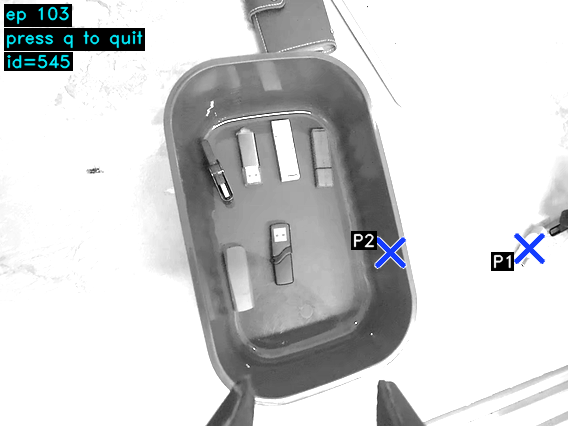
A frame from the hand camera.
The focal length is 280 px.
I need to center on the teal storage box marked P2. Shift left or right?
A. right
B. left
A
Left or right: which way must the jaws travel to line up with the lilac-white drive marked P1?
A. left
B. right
B
